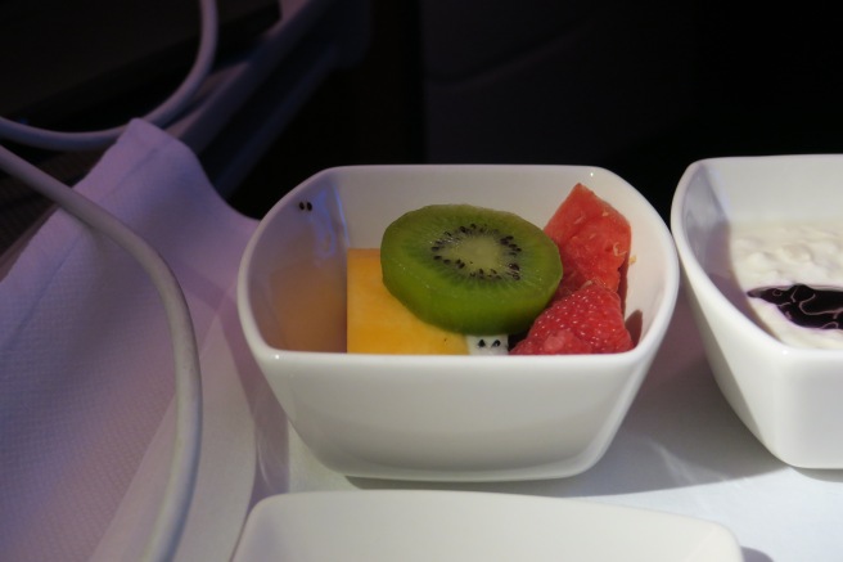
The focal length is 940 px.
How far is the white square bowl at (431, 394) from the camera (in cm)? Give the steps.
Edge pixels: (237, 306), (675, 306)
Real span ≈ 9.8 cm
Apparent span = 675 - 237 = 438 px
Distance = focal length · real span / apparent span = 940 · 9.8 / 438 = 21.0 cm
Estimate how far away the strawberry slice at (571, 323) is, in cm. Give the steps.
Edge pixels: (511, 350), (632, 347)
Real span ≈ 2.8 cm
Apparent span = √((632 - 511)² + (350 - 347)²) = 121 px
Distance = focal length · real span / apparent span = 940 · 2.8 / 121 = 21.8 cm
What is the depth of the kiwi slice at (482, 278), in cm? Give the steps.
Edge pixels: (381, 269), (562, 269)
Real span ≈ 4.6 cm
Apparent span = 562 - 381 = 181 px
Distance = focal length · real span / apparent span = 940 · 4.6 / 181 = 23.9 cm
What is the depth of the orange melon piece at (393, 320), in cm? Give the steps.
Edge pixels: (346, 341), (466, 341)
Real span ≈ 3.0 cm
Apparent span = 466 - 346 = 120 px
Distance = focal length · real span / apparent span = 940 · 3.0 / 120 = 23.5 cm
